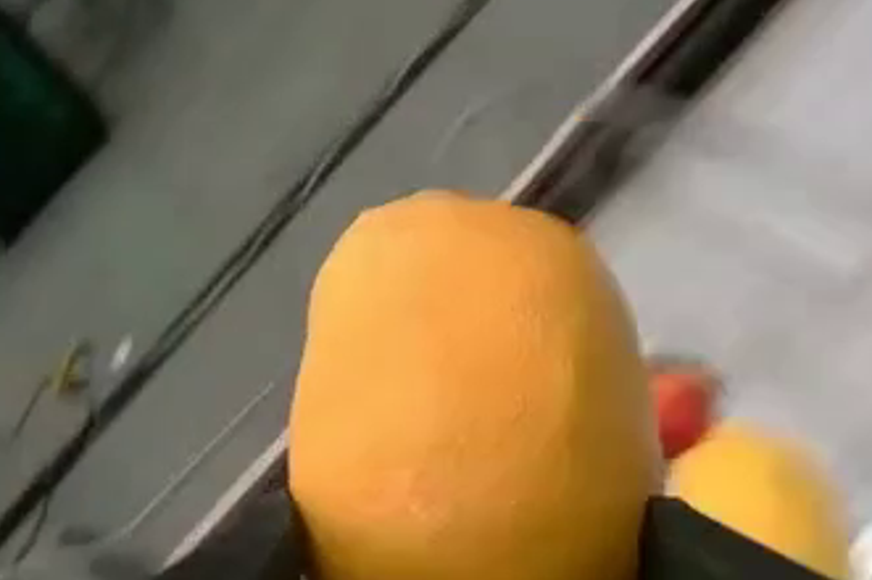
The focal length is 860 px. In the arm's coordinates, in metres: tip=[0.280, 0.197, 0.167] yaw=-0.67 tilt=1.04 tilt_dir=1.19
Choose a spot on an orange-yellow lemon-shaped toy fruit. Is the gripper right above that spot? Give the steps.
Orange-yellow lemon-shaped toy fruit: at (470, 462)
Going straight down, the gripper lands at: (471, 542)
Gap right in the picture ≈ 0.006 m
Gap up in the picture ≈ 0.000 m
Picture right, in the arm's axes = (cos(yaw), sin(yaw)) = (cos(-0.67), sin(-0.67)) = (0.784, -0.621)
Picture up, in the arm's axes = (-sin(yaw), cos(yaw)) = (0.621, 0.784)
Move = gap right * picture right + gap up * picture up = 0.006 * (0.784, -0.621) + 0.000 * (0.621, 0.784) = (0.005, -0.004) m
Goal = tip + move = (0.280, 0.197) + (0.005, -0.004) = (0.285, 0.193) m
Distance to move = sqrt(0.005^2 + (-0.004)^2) = 0.006 m
Lined up (within 0.02 m)? 0.006 < 0.02, so yes
